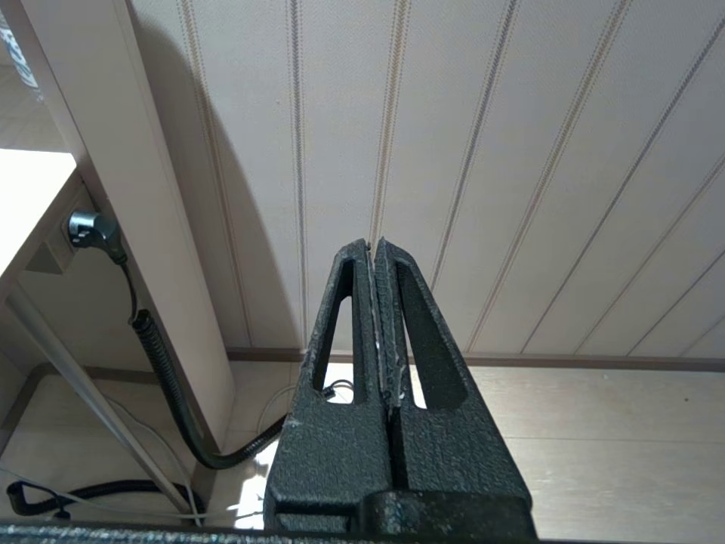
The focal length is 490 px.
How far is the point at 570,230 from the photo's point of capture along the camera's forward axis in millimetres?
768

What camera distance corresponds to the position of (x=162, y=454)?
1016 mm

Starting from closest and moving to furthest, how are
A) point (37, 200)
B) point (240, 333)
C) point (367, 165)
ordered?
point (37, 200), point (367, 165), point (240, 333)

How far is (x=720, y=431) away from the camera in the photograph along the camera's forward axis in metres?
1.08

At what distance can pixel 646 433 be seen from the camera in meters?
1.07

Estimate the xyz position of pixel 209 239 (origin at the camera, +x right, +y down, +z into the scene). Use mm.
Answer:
(-272, -59, 854)

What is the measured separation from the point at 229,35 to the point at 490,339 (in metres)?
0.76

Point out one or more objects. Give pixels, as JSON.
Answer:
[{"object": "black corrugated cable", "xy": [169, 377]}]

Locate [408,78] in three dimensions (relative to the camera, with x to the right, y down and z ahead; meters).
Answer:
(0.054, -0.235, 0.600)

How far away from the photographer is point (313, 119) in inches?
25.83

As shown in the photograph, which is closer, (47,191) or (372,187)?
(47,191)

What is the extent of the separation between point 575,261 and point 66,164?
736 mm

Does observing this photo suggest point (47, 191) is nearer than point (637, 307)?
Yes

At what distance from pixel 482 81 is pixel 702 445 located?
93.6 centimetres

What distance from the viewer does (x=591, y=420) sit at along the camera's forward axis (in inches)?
42.81

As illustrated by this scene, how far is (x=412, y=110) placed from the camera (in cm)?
63.4

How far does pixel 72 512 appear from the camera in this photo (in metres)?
0.93

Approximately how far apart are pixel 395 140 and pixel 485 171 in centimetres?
13.5
